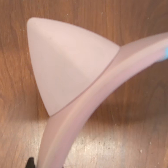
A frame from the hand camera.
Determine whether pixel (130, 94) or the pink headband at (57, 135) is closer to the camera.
The pink headband at (57, 135)
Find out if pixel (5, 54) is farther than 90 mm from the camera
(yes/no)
Yes
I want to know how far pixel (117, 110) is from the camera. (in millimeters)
224 mm
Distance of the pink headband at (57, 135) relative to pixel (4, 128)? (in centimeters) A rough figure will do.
16 cm
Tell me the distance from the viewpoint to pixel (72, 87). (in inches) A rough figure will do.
3 in
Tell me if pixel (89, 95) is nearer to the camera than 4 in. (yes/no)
Yes
